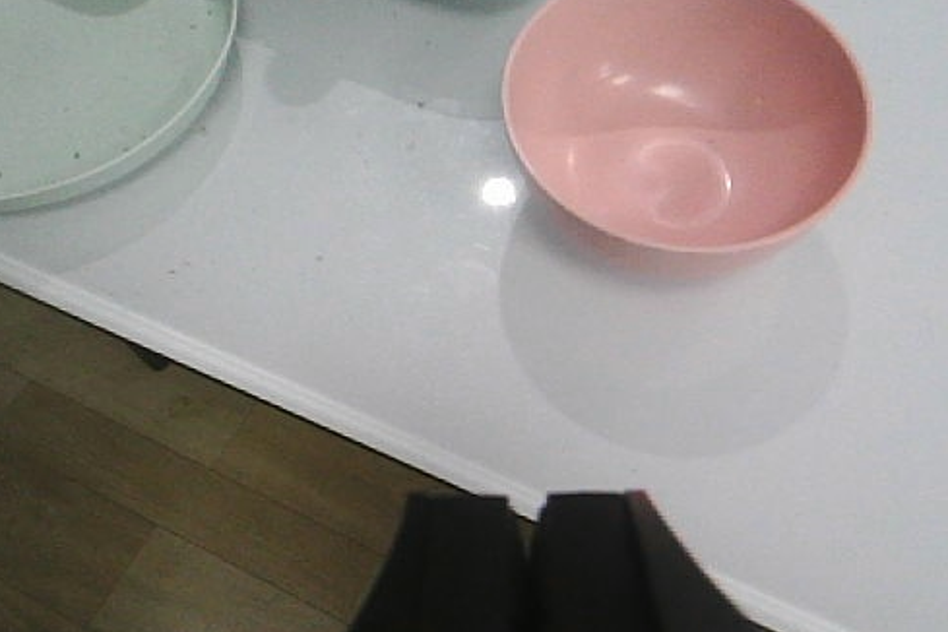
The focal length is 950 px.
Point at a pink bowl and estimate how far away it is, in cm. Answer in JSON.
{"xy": [685, 107], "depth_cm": 40.6}
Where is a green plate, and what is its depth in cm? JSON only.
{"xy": [64, 0], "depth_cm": 43.5}
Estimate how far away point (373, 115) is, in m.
0.42
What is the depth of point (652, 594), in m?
0.09
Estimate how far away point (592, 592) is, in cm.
9.2
